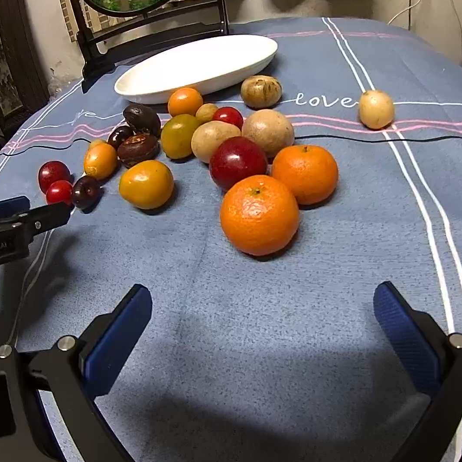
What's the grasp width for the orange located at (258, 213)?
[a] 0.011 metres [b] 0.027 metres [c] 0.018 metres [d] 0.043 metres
[d]
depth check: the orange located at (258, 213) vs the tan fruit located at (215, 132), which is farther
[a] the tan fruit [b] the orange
[a]
